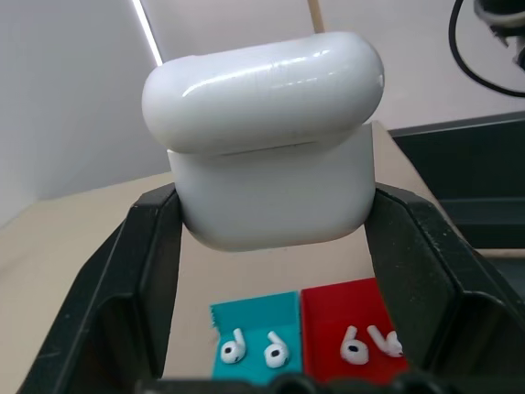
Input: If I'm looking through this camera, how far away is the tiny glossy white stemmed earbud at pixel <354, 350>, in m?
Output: 0.231 m
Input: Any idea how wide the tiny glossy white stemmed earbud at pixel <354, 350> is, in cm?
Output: 1.5 cm
